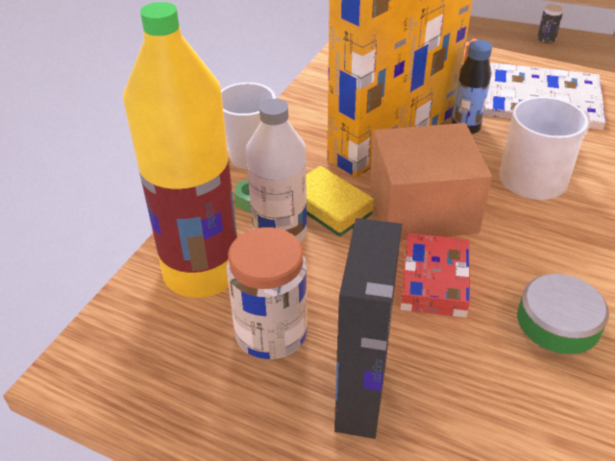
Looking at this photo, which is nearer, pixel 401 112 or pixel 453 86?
pixel 401 112

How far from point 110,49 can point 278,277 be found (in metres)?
2.207

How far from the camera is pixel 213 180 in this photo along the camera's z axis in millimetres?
659

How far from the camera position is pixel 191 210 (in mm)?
668

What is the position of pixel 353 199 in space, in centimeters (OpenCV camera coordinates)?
(5.5, -3.7, 83.1)

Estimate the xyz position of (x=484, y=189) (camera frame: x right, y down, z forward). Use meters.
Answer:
(0.198, -0.046, 0.775)

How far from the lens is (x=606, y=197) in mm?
869

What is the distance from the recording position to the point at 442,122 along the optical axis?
99.1 centimetres

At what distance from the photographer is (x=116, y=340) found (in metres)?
0.714

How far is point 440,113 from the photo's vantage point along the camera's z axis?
974mm

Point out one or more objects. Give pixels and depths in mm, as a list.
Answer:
- mug (542, 155): 822 mm
- sponge (335, 202): 827 mm

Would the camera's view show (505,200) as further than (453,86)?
No

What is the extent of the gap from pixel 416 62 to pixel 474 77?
0.094 m

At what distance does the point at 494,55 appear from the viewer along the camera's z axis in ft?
3.699

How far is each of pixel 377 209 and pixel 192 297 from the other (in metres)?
0.252

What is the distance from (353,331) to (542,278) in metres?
0.288

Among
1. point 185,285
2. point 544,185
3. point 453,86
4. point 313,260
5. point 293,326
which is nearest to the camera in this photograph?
point 293,326

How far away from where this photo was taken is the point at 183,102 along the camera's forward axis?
1.948 ft
